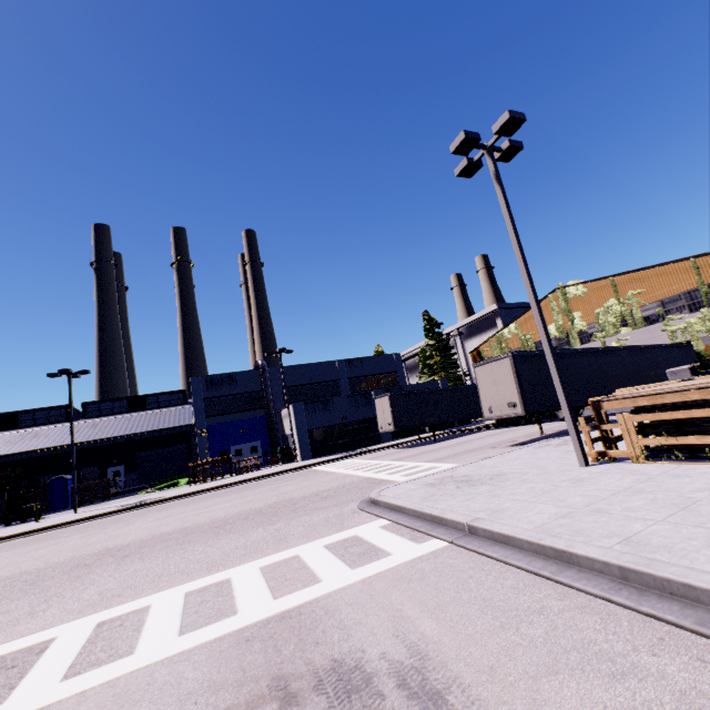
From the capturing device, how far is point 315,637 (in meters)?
4.49

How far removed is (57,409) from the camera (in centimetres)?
3994

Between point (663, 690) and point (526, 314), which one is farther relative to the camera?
point (526, 314)

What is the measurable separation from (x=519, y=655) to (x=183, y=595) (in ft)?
19.9

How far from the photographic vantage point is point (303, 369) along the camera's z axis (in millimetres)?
41000

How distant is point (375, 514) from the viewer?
9.56m

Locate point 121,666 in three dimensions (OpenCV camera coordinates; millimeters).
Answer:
(-3107, 4140, 4723)

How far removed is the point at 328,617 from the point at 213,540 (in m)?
6.90

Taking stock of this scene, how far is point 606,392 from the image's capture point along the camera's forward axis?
1780 centimetres

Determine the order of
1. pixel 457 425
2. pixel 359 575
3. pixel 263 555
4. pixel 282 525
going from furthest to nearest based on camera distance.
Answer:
pixel 457 425, pixel 282 525, pixel 263 555, pixel 359 575

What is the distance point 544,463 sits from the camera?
10.7m

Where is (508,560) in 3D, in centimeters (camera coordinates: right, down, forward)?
(232, 311, 537)

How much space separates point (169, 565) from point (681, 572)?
1000 cm

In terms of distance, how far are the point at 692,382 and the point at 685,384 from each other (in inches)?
16.4

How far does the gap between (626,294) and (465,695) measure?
2956 centimetres

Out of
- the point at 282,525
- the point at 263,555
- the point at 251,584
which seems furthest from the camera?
the point at 282,525

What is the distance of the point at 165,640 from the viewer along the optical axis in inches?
203

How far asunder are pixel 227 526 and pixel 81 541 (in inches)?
299

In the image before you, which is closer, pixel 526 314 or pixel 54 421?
pixel 526 314

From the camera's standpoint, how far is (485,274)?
65.4 m

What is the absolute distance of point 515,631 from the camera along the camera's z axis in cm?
385

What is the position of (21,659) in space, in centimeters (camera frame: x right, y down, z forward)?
(-513, 469, 546)

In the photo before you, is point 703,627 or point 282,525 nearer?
point 703,627
